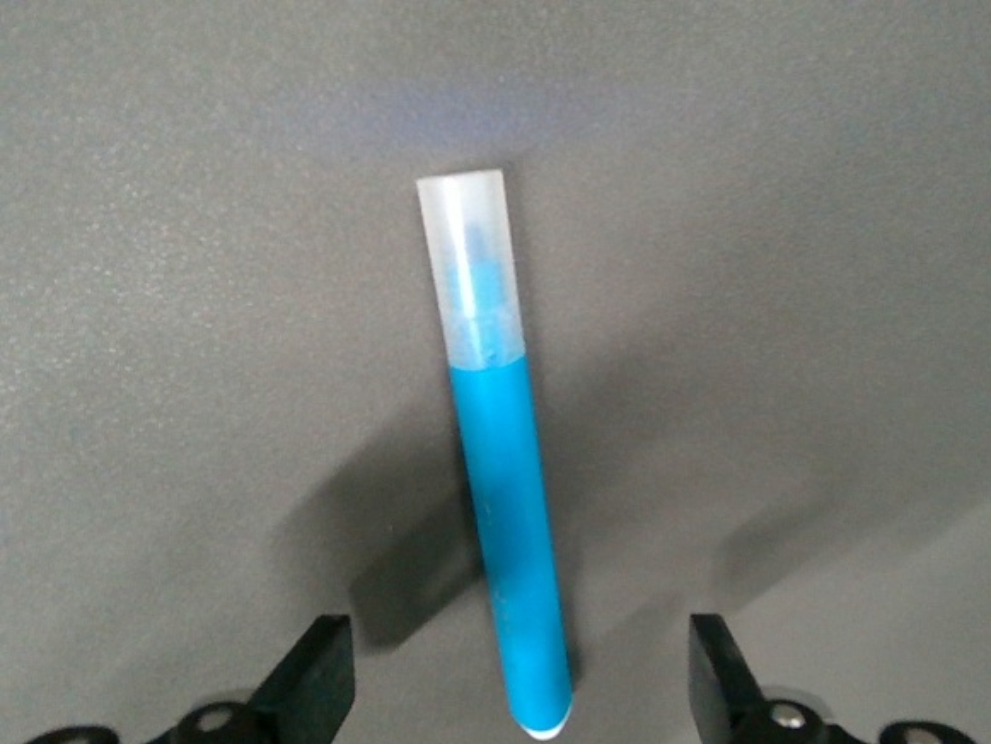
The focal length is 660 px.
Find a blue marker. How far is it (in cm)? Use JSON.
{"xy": [464, 205], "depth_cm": 11.8}
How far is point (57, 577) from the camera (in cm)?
14.1
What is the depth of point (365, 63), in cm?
11.5
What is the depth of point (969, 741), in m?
0.10
